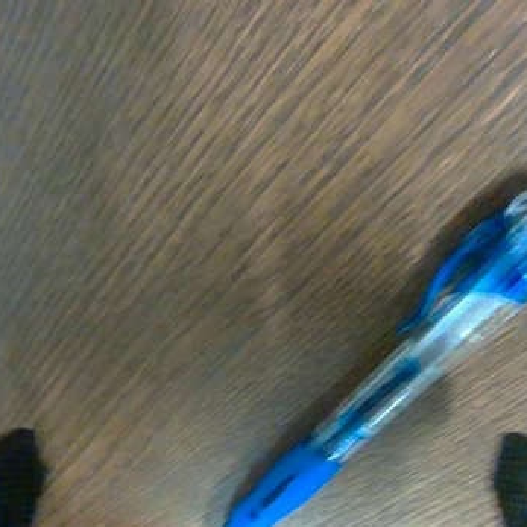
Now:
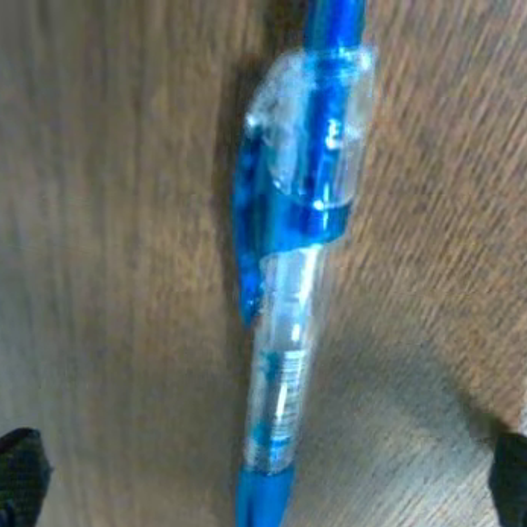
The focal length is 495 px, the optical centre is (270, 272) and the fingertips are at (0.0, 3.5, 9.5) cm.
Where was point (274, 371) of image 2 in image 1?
[406, 375]
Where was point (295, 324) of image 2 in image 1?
[446, 348]
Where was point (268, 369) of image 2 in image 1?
[401, 370]
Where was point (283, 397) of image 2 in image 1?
[395, 398]
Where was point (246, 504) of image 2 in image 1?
[284, 478]
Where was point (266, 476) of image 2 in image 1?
[325, 459]
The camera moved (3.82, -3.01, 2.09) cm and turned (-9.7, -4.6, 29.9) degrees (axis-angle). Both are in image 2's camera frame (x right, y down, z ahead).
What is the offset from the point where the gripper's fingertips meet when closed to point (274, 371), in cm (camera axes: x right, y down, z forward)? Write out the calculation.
Match in image 1: (406, 375)
Lens distortion: small
Corrected for the turn = (406, 375) rotated by (9.7, 4.6, -29.9) degrees = (460, 202)
Parallax in x = 460 - 274 = 186 px
Pixels from centre = 460 - 270 = 190 px
Depth = (focal length * move right - pixels from centre * move ahead) / parallax = (495 * 3.82 - 190 * 2.09) / 186 = (1890.9 - 397.1) / 186 = 1493.8 / 186 = 8.0 cm
Right of the camera = (x - centre x) * depth / focal length = (274 - 270) * 8.0 / 495 = 0.1 cm
Down from the camera = (y - centre y) * depth / focal length = (371 - 272) * 8.0 / 495 = 1.6 cm
Offset = (right, down, depth) - fingertips = (0.1, 1.6, 8.0) - (0.0, 3.5, 9.5) = (0.1, -1.9, -1.5) cm
Between the fingers? no
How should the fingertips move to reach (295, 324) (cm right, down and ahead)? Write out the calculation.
Match in image 1: (446, 348)
Lens distortion: small
Corrected for the turn = (446, 348) rotated by (9.7, 4.6, -29.9) degrees = (485, 157)
Parallax in x = 485 - 295 = 190 px
Pixels from centre = 485 - 270 = 215 px
Depth = (focal length * move right - pixels from centre * move ahead) / parallax = (495 * 3.82 - 215 * 2.09) / 190 = (1890.9 - 449.35) / 190 = 1441.55 / 190 = 7.6 cm
Right of the camera = (x - centre x) * depth / focal length = (295 - 270) * 7.6 / 495 = 0.4 cm
Down from the camera = (y - centre y) * depth / focal length = (324 - 272) * 7.6 / 495 = 0.8 cm
Offset = (right, down, depth) - fingertips = (0.4, 0.8, 7.6) - (0.0, 3.5, 9.5) = (0.4, -2.7, -1.9) cm
Between the fingers? no
